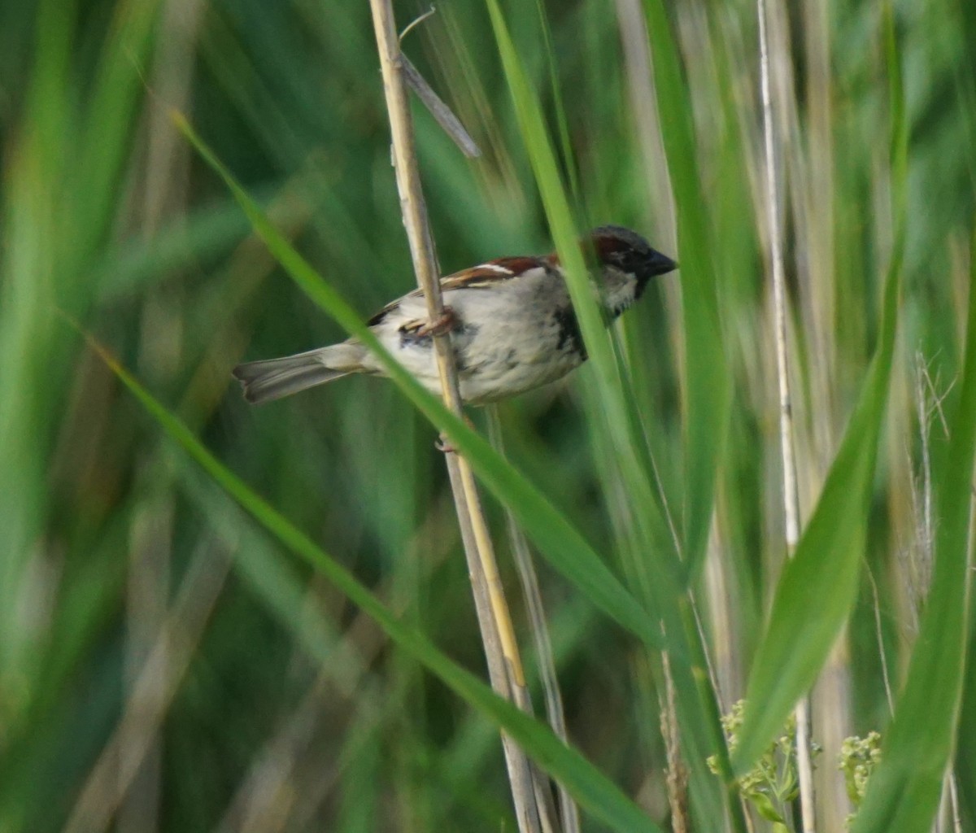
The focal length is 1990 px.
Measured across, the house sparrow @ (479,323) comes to 42 mm.
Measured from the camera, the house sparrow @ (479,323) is 645 mm away.
